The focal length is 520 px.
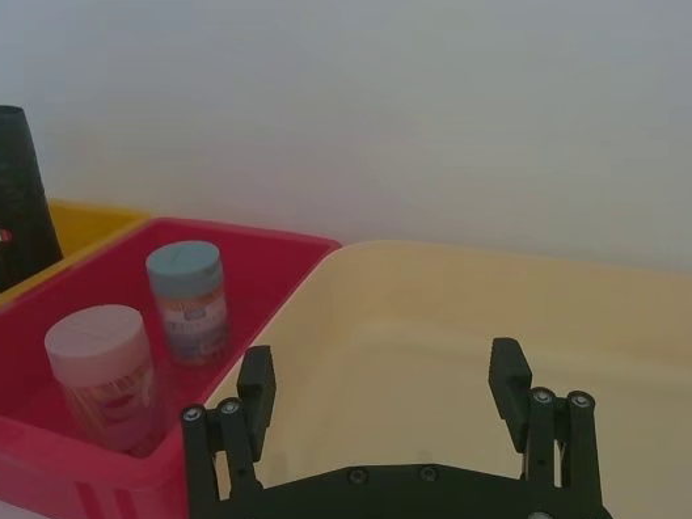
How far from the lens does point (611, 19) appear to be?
12.04 inches

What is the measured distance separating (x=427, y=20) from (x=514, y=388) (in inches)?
10.99

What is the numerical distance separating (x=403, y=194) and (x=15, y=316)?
0.936ft

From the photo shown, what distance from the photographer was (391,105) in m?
0.386

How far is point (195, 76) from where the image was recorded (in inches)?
17.05

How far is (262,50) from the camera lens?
403 millimetres

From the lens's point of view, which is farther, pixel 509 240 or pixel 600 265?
pixel 509 240

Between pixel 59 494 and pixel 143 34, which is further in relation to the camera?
pixel 143 34

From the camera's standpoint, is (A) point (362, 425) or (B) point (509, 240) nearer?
(A) point (362, 425)

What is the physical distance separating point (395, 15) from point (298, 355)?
24.1 cm

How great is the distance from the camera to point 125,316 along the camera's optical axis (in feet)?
0.959

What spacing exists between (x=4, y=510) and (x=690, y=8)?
47.2cm

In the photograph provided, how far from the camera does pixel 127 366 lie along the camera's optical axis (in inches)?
10.91

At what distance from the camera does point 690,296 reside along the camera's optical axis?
1.102 ft

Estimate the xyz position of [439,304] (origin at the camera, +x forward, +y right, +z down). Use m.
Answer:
(0.396, 0.072, 0.035)

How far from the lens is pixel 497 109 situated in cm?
35.9

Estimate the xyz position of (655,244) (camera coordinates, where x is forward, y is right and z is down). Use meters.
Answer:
(0.361, 0.223, -0.011)
